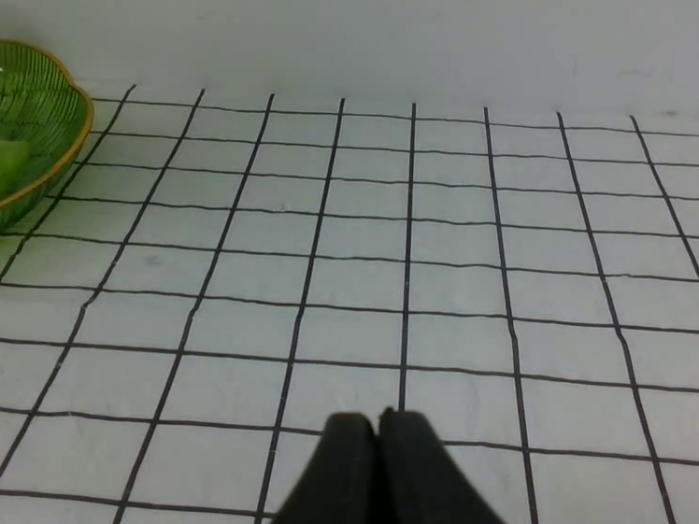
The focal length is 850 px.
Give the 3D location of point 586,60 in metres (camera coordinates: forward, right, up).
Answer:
(0.530, 0.148, 0.126)

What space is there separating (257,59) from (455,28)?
12.8cm

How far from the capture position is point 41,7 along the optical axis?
0.538m

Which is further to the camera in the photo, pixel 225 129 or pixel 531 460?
pixel 225 129

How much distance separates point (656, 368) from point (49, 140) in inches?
12.68

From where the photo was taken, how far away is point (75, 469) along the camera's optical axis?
0.986ft

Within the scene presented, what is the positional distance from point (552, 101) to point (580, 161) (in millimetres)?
68

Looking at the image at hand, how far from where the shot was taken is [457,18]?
20.40 inches

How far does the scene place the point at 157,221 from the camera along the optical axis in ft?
1.423

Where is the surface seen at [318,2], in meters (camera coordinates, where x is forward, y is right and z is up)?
(0.519, -0.019, 0.159)

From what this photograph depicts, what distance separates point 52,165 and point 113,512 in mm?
204

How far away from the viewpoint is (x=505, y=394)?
33.7 cm

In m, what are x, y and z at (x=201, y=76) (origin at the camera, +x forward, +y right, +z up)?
(0.559, -0.098, 0.123)

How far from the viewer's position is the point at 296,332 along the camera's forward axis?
366 millimetres

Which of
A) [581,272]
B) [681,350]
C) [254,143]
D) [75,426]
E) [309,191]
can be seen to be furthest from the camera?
[254,143]

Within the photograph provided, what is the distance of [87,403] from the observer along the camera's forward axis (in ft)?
1.073

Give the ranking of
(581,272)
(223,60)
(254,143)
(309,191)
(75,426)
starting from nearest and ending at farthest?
1. (75,426)
2. (581,272)
3. (309,191)
4. (254,143)
5. (223,60)

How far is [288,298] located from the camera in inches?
15.13

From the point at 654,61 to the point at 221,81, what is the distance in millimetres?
276

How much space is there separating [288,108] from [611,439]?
31.3cm

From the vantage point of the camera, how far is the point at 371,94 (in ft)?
1.826

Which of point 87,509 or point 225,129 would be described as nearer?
point 87,509

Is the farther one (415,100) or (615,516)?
(415,100)
